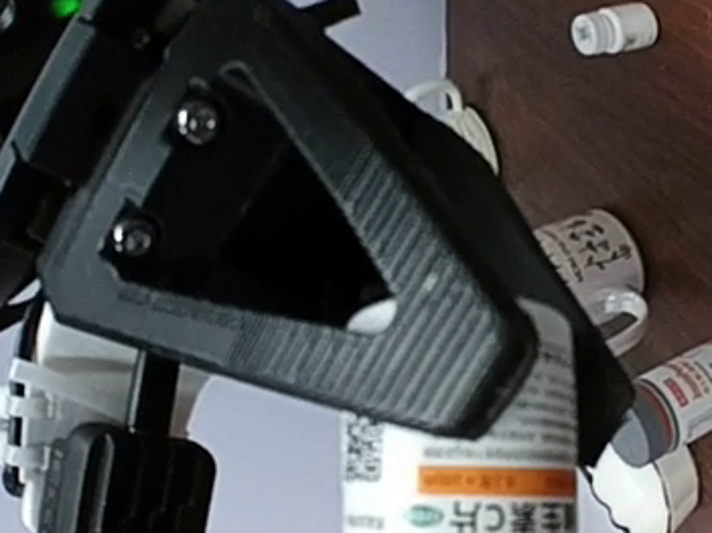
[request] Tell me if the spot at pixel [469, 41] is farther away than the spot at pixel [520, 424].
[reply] yep
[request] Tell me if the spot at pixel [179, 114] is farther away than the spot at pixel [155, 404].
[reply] nope
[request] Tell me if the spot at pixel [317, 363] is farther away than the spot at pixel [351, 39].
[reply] nope
